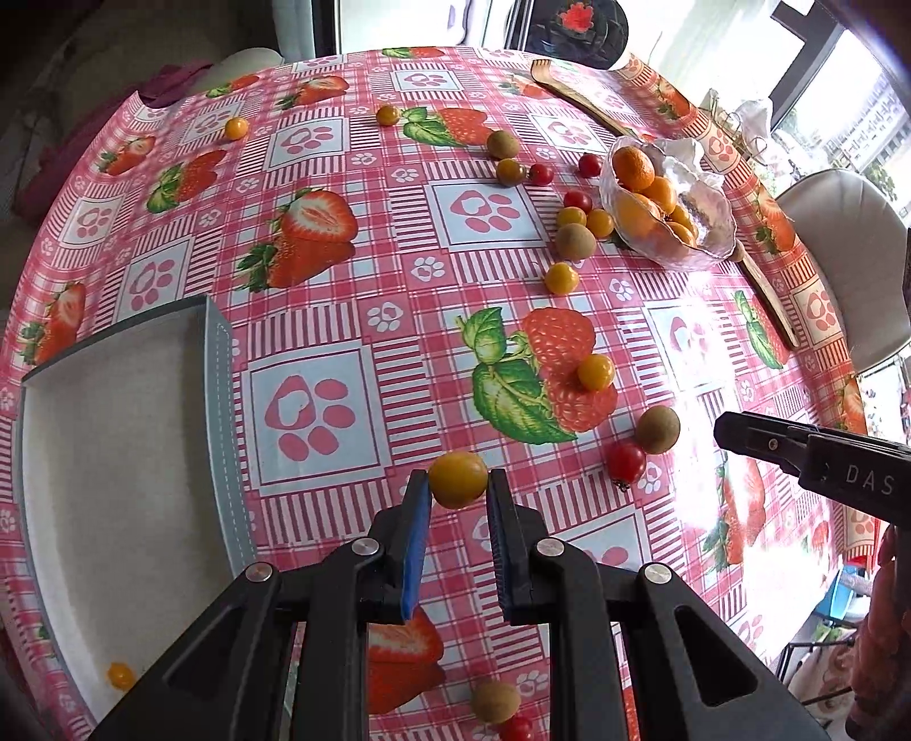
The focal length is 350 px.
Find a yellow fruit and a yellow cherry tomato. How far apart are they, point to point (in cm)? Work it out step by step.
Yellow fruit: pixel (456, 474), depth ≈ 10.9 cm
Yellow cherry tomato: pixel (235, 127), depth ≈ 21.3 cm
Gap in the image plane ≈ 34.9 cm
Depth gap = 21.3 − 10.9 = 10.4 cm
Distance = √(gap in the image plane² + depth gap²) = √(34.9² + 10.4²) = 36.4 cm
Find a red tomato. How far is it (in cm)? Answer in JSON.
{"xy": [624, 459], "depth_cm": 16.7}
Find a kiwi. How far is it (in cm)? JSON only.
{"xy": [659, 426], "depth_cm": 16.8}
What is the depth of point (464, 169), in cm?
23.7
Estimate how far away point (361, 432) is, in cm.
17.0
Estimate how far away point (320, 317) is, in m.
0.185
